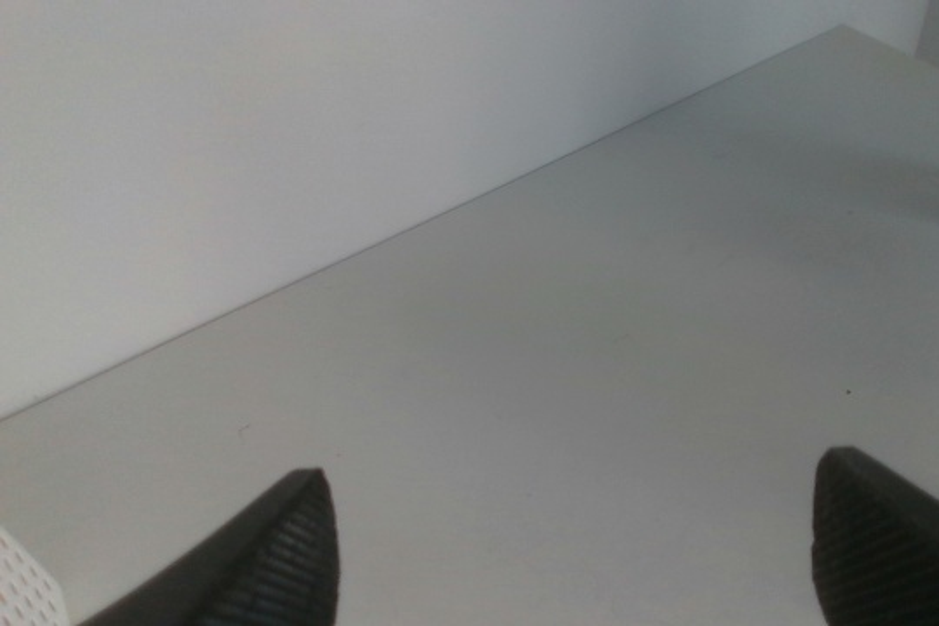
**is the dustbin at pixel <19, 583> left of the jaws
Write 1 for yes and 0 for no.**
1

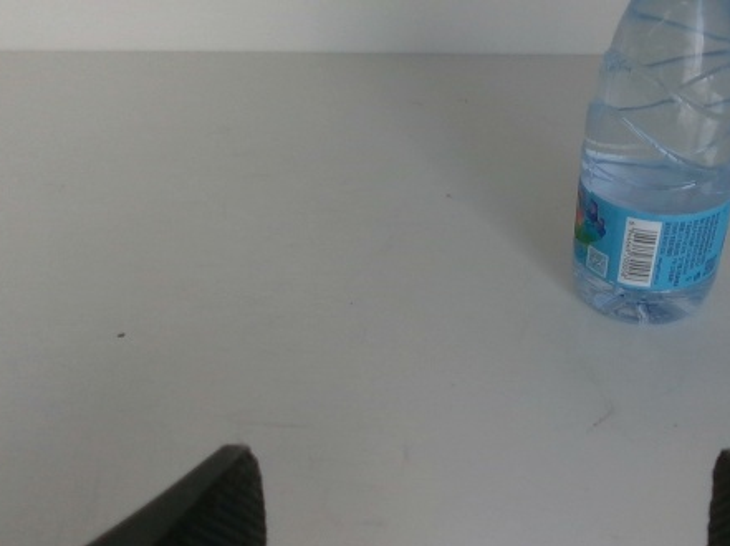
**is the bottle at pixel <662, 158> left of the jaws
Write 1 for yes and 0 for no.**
0

